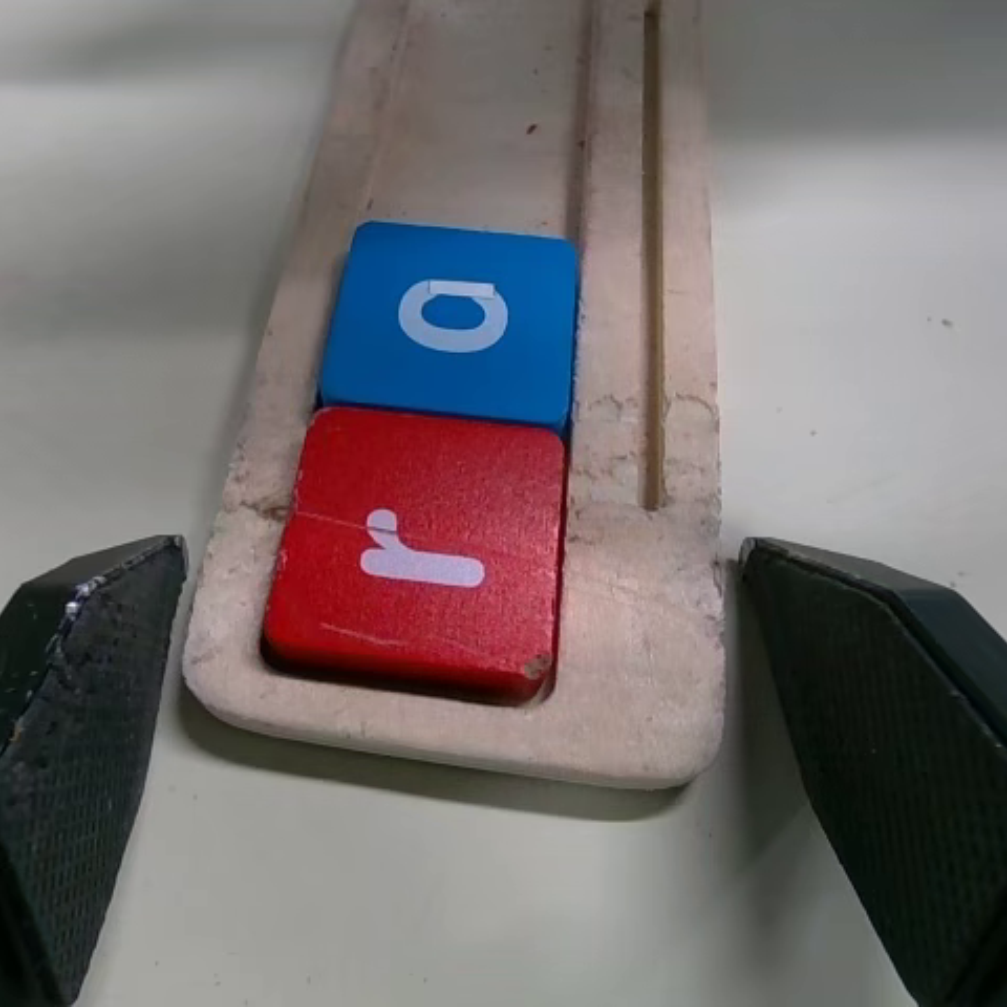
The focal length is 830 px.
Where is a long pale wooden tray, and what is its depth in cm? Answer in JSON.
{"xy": [538, 116], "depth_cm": 15.5}
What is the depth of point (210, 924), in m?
0.095
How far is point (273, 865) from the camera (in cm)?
9.8
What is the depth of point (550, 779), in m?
0.102
